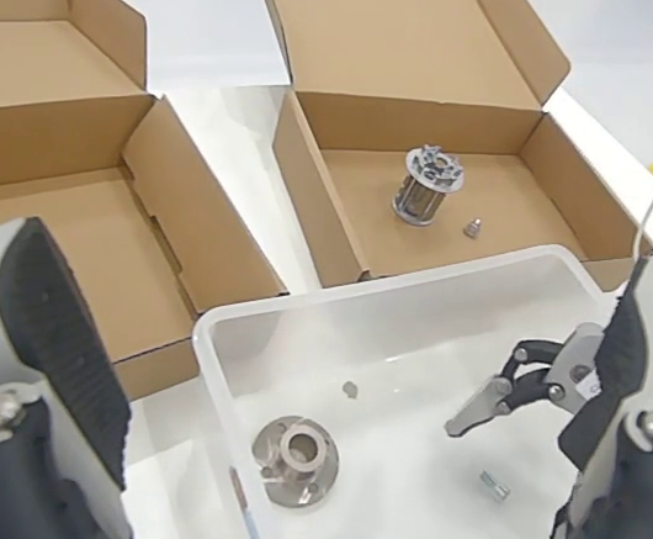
Check if the spot at 372,164 is closer to camera than the spot at 283,232. Return JSON.

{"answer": false}

Depth of the spot at 413,332 from the viewer? (in inches) Return JSON.

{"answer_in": 18.1}

Say the depth of the spot at 434,156. (in inches) Return JSON.

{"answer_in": 21.4}

I need the actual distance from the spot at 372,164 to the spot at 458,426, not the on-screen one. (in inches) Return JSON.

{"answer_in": 11.9}

How far off is the spot at 413,332 from the spot at 643,153? (in inches) Return JSON.

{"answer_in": 73.5}

Find the depth of the spot at 574,193. (in inches) Return JSON.

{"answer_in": 24.5}

